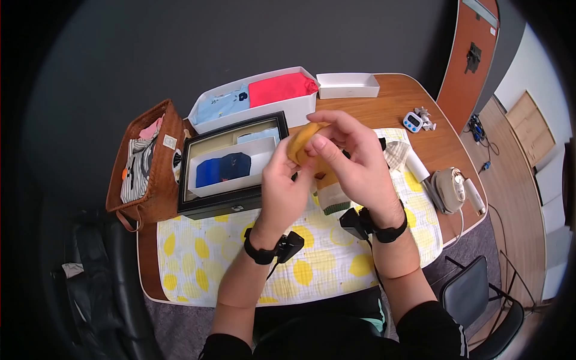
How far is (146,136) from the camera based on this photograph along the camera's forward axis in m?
0.503

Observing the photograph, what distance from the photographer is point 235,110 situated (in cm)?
54.3

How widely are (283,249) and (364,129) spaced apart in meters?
0.239

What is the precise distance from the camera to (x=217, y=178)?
393 millimetres

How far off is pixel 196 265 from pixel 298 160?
0.426 meters

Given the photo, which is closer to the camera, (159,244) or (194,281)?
(194,281)

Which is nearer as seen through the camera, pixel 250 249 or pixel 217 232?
pixel 250 249

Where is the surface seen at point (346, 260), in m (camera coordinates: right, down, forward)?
(0.123, 0.184, 0.412)

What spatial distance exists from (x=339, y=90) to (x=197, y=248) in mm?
694

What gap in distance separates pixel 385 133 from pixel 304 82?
12.18 inches

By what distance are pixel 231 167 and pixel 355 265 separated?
375 mm

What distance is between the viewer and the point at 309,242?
43.4 cm

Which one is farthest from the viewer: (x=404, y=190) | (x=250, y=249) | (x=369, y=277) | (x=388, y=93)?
(x=388, y=93)

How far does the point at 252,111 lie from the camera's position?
49.9cm

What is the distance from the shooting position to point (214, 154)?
420 mm

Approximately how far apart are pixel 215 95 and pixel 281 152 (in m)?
0.512

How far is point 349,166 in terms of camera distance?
0.188 m

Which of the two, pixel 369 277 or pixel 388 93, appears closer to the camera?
pixel 369 277

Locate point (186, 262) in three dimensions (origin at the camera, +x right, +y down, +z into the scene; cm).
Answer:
(-32.0, 22.7, 43.5)

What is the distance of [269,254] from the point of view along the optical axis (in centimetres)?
28.8

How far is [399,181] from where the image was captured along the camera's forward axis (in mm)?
465

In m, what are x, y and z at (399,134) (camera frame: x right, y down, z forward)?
(0.340, -0.167, 0.528)

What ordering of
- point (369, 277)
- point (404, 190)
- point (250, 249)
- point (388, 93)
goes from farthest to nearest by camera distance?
point (388, 93) > point (404, 190) > point (369, 277) > point (250, 249)
